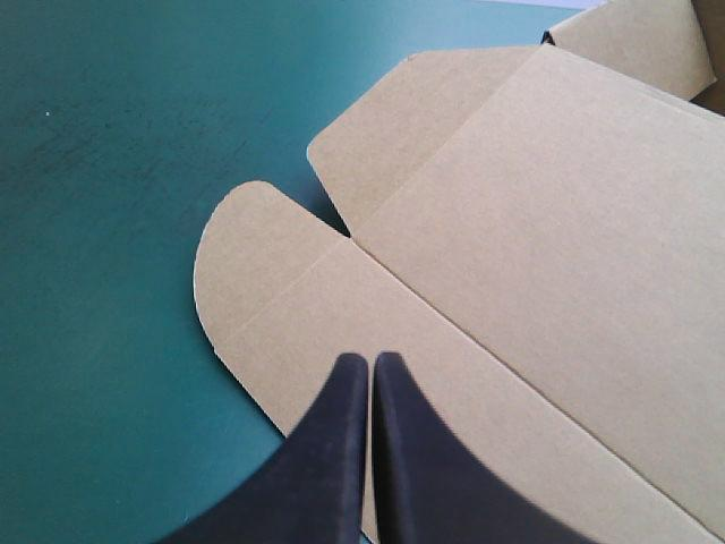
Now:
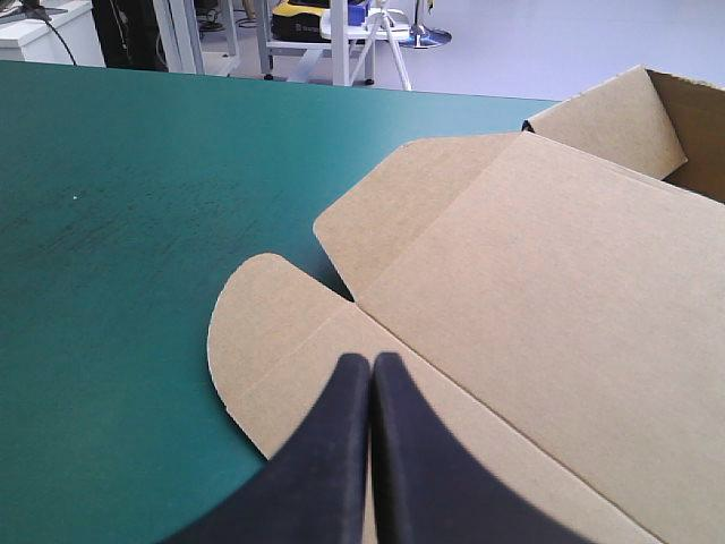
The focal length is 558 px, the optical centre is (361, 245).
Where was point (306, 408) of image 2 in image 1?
[299, 351]
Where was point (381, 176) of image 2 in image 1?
[381, 94]
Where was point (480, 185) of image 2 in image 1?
[493, 107]
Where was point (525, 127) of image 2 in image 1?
[545, 39]
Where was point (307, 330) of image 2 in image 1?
[300, 267]
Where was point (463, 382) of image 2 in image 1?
[467, 326]
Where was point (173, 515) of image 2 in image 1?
[160, 461]
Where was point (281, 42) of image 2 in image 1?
out of view
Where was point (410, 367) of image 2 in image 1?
[410, 309]
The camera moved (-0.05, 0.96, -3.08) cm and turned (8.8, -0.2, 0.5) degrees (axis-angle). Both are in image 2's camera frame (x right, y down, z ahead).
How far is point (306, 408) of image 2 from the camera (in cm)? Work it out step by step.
Match in image 1: (299, 351)
Lens distortion: small
Without the rotation = (299, 351) rotated by (-8.8, 0.2, -0.5) degrees = (300, 444)
Parallax in y = 444 - 408 = 36 px
Pixels from centre = 444 - 245 = 199 px
Depth = (focal length * move down - pixels from centre * move ahead) / parallax = (558 * 0.96 - 199 * (-3.08)) / 36 = (535.68 - (-612.92)) / 36 = 1148.6 / 36 = 31.9 cm
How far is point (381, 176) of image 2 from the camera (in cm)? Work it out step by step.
Match in image 1: (381, 94)
Lens distortion: small
Without the rotation = (381, 94) rotated by (-8.8, 0.2, -0.5) degrees = (381, 183)
Parallax in y = 183 - 176 = 7 px, too small to triangulate
Estimated depth ~ 45.6 cm
